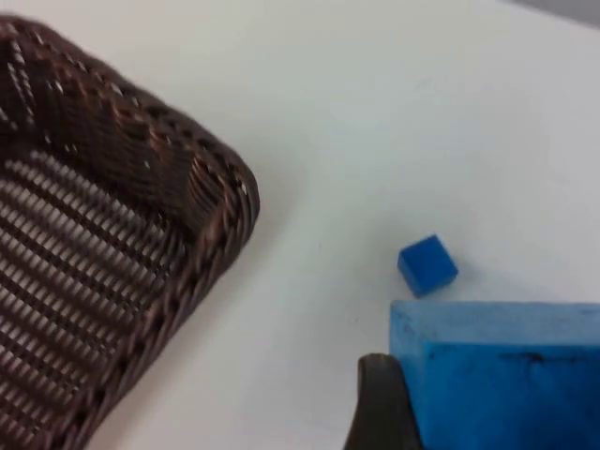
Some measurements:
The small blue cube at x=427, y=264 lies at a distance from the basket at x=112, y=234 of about 22.2 centimeters.
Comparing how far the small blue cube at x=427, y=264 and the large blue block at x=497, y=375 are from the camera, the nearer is the large blue block.
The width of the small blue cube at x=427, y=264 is 3.5 centimeters.
